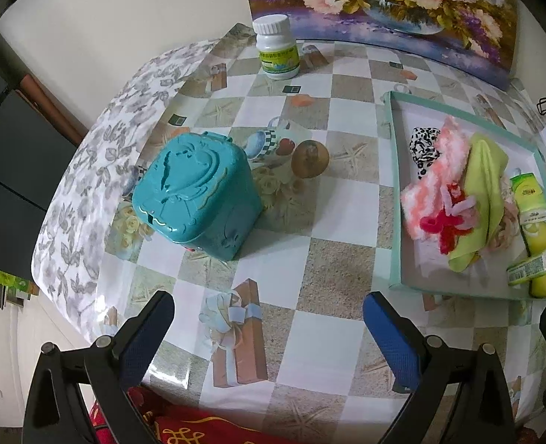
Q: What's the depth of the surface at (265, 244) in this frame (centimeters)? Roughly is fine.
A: 21 cm.
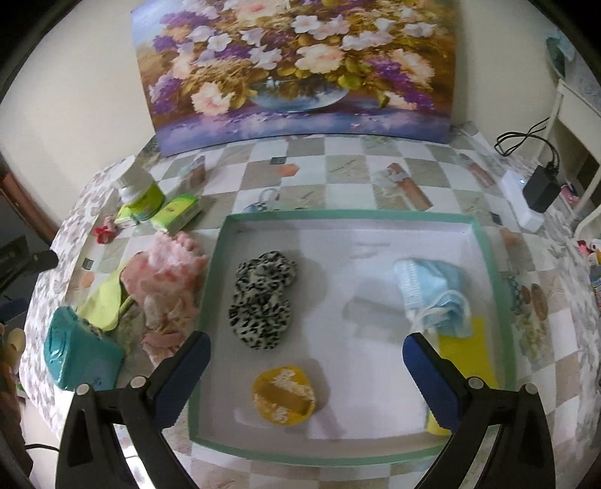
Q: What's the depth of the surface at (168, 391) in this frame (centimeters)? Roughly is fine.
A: 6 cm.
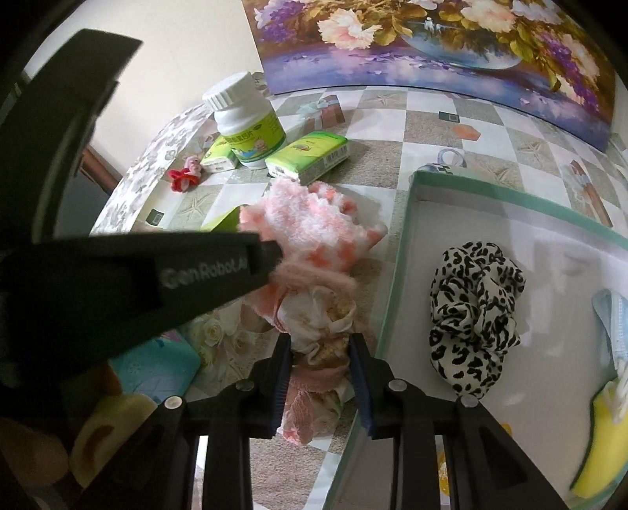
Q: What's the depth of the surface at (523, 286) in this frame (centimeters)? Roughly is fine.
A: 10 cm.
